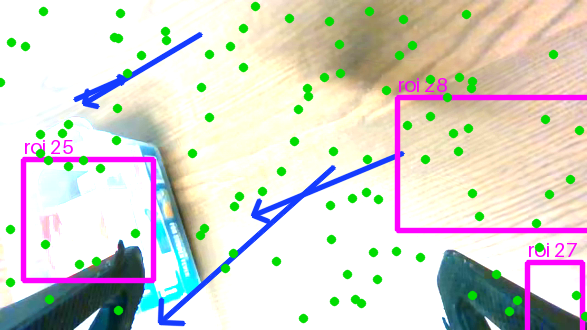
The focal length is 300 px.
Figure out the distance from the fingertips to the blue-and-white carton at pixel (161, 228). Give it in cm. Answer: 24.4
